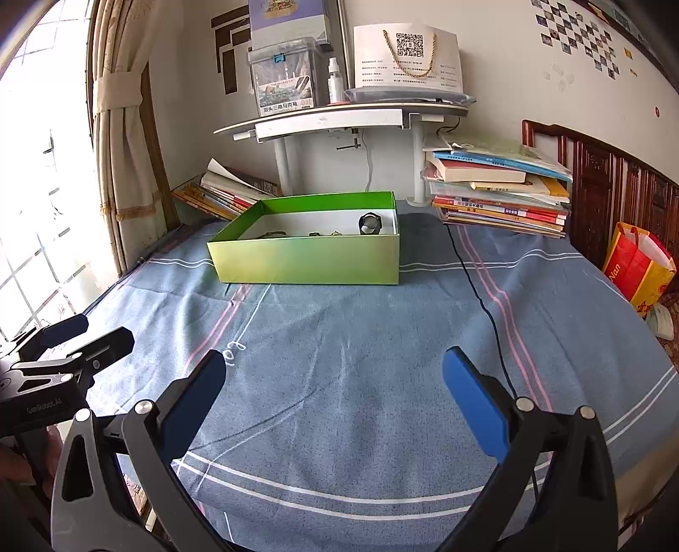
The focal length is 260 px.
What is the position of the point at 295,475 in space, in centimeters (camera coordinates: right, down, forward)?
(-3.0, 14.9, 15.2)

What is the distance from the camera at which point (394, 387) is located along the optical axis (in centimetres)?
21.4

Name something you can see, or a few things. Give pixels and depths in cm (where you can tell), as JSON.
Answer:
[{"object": "watch", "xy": [370, 223], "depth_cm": 48.3}, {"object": "black cable", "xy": [479, 298]}]

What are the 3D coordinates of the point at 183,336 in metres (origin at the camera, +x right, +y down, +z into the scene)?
(-0.198, 0.078, 0.291)

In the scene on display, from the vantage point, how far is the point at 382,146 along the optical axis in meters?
0.618

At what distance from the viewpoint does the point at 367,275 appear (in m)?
0.339

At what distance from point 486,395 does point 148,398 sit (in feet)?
0.995

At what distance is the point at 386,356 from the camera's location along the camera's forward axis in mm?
246

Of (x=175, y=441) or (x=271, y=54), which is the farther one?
(x=271, y=54)

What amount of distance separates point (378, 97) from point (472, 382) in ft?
1.482

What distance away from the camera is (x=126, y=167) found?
1.315 ft

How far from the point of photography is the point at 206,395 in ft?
0.275

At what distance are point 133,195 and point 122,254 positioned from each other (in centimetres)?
13.6

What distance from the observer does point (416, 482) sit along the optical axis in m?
0.137

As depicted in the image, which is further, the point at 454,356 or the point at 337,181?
the point at 337,181

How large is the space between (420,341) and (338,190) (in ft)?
1.820

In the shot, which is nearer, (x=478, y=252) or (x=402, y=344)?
(x=402, y=344)

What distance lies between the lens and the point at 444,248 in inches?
16.14
